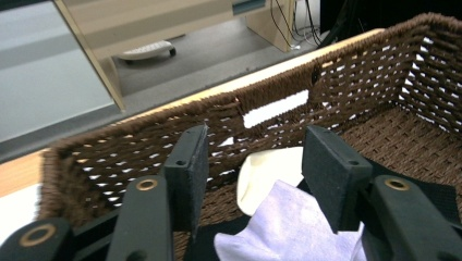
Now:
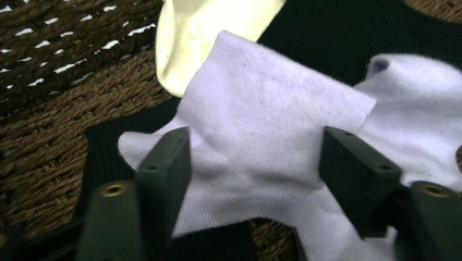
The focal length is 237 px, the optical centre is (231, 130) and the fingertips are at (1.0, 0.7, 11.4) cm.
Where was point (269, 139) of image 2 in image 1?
[304, 244]
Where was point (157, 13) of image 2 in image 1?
[239, 165]
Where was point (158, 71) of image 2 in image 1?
[238, 198]
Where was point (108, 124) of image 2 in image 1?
[202, 228]
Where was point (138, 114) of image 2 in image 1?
[221, 224]
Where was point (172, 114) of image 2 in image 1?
[245, 225]
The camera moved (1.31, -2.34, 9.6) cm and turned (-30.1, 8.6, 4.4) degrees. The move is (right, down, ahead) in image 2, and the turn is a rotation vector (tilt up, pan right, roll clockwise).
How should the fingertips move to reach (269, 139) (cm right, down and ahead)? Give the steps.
In image 1: (304, 244)
Lens distortion: small
Corrected for the turn = (304, 244) rotated by (30.1, -8.6, -4.4) degrees = (264, 106)
Disparity in y = 106 - 139 = -33 px
Pixels from centre = 106 - 130 = -24 px
Depth = (focal length · move down - pixels from centre · move ahead) / disparity = (237 · (-2.34) - (-24) · 9.6) / (-33) = (-554.58 - (-230.4)) / (-33) = -324.18 / (-33) = 9.8 cm
Right of the camera = (x - centre x) · depth / focal length = (269 - 231) · 9.8 / 237 = 1.6 cm
Down from the camera = (y - centre y) · depth / focal length = (139 - 130) · 9.8 / 237 = 0.4 cm
From the fingertips = (right, down, depth) - fingertips = (1.6, 0.4, 9.8) - (1.0, 0.7, 11.4) = (0.6, -0.3, -1.6) cm
Between the fingers? yes
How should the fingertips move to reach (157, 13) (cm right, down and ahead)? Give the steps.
In image 1: (239, 165)
Lens distortion: small
Corrected for the turn = (239, 165) rotated by (30.1, -8.6, -4.4) degrees = (200, 36)
Disparity in x = 200 - 157 = 43 px
Pixels from centre = 200 - 231 = -31 px
Depth = (focal length · move right - pixels from centre · move ahead) / disparity = (237 · 1.31 - (-31) · 9.6) / 43 = (310.47 - (-297.6)) / 43 = 608.07 / 43 = 14.1 cm
Right of the camera = (x - centre x) · depth / focal length = (157 - 231) · 14.1 / 237 = -4.4 cm
Down from the camera = (y - centre y) · depth / focal length = (13 - 130) · 14.1 / 237 = -7.0 cm
From the fingertips = (right, down, depth) - fingertips = (-4.4, -7.0, 14.1) - (1.0, 0.7, 11.4) = (-5.4, -7.7, 2.7) cm
Between the fingers? no
